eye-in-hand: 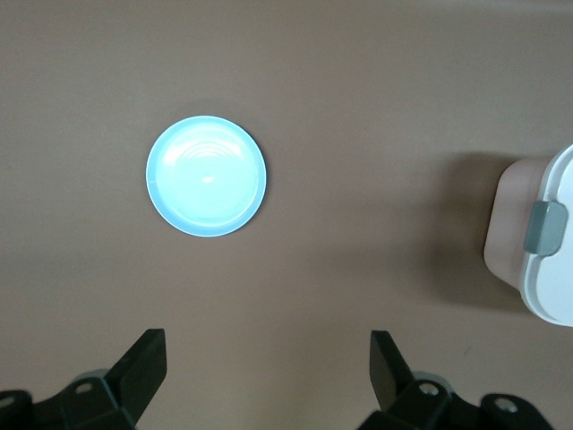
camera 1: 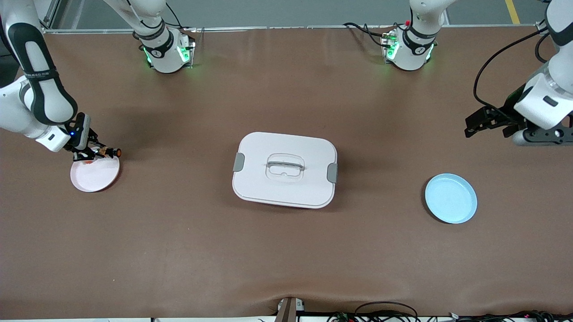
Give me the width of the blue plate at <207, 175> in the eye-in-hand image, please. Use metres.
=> ~0.185 meters
